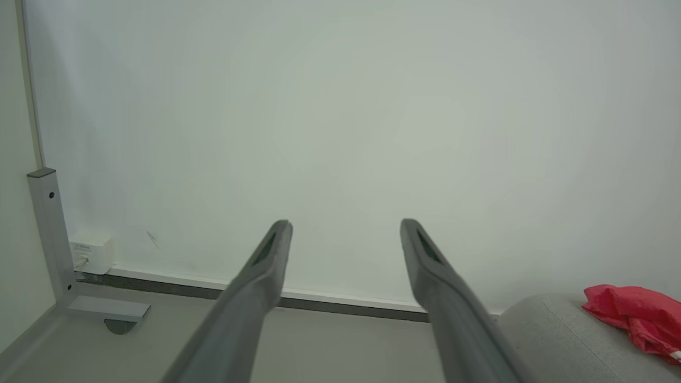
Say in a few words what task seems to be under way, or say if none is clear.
No clear task; the gripper is empty
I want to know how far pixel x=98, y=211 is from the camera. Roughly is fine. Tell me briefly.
Pixel x=98, y=211 has a depth from the camera of 64 centimetres.
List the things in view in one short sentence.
There is a white wall, a grey surface, two grey gripper fingers, a metal bracket, a small white box, a rounded grey fabric object and some red material.
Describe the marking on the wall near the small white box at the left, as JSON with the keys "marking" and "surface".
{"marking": "small faint scuff", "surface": "white wall"}
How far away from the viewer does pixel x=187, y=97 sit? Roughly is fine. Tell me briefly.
The z-distance from the camera to pixel x=187, y=97 is 58 centimetres.
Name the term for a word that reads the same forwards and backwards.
A palindrome
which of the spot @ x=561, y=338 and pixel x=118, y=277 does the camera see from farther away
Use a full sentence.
Between pixel x=118, y=277 and the spot @ x=561, y=338, the one that lies farther from the camera is pixel x=118, y=277.
